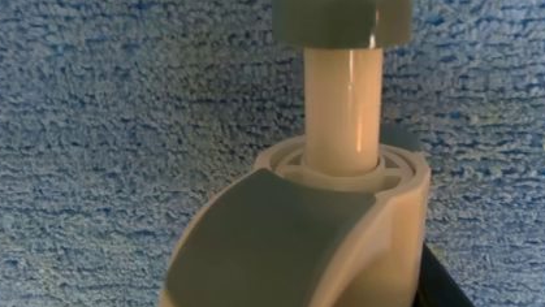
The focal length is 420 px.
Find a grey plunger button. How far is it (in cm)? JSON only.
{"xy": [350, 12], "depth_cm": 6.3}
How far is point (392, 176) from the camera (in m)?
0.074
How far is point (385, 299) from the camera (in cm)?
6.5
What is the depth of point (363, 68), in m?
0.067
